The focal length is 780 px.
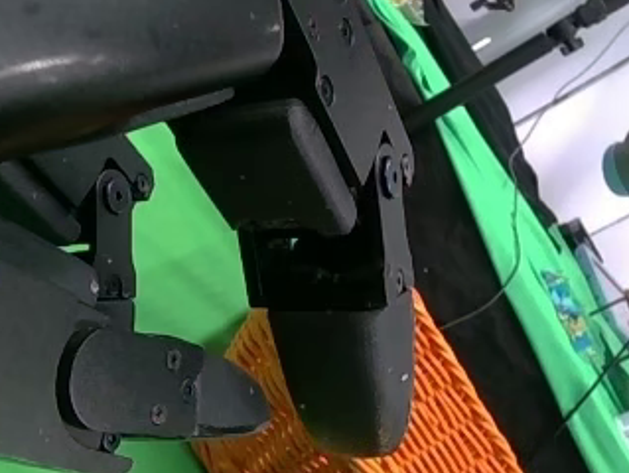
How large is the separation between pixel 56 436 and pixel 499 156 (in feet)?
3.773

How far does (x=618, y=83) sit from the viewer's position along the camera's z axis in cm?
182.8

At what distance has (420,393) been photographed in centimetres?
46.3

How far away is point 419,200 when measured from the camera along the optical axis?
0.943 metres

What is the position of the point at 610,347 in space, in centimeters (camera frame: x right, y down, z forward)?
(47.9, 18.2, 125.3)

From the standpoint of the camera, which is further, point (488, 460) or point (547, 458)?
point (547, 458)

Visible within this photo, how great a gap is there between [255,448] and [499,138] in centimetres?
100.3

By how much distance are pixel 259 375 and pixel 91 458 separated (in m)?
0.221

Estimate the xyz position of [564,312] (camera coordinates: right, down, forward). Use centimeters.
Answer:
(33.6, 10.3, 104.0)

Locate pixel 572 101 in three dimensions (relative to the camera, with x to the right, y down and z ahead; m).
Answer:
(0.607, -0.316, 1.848)

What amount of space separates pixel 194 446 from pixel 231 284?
12.9 cm

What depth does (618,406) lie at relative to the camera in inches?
42.71

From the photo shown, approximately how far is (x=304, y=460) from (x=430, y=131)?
653 millimetres

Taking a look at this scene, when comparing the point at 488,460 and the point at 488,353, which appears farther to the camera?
the point at 488,353

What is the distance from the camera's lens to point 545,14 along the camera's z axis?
5.213 feet

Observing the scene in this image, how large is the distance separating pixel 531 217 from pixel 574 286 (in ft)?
0.922

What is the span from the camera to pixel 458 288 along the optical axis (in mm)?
957

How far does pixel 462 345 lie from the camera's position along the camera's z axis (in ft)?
3.150

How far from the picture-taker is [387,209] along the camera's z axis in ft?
0.495

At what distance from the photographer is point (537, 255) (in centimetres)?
107.9
